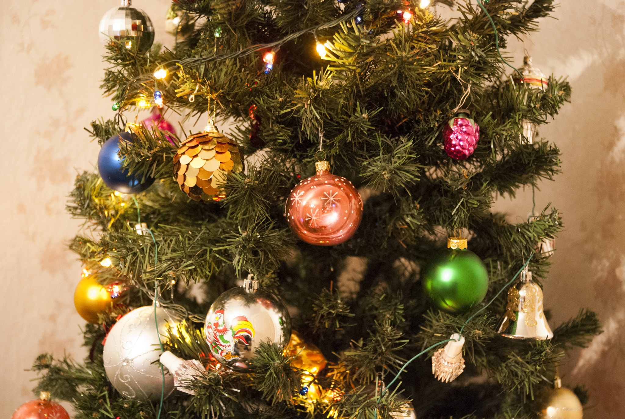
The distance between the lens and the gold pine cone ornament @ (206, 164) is 46 centimeters.
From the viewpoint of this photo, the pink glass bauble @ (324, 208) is 44 centimeters away.
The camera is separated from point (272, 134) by 50 centimeters.
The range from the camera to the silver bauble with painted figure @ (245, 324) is 46 centimeters.
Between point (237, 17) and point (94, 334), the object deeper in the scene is point (94, 334).
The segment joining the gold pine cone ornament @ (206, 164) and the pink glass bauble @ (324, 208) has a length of 10 centimeters.
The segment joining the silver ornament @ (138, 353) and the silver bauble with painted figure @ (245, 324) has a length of 12 centimeters.
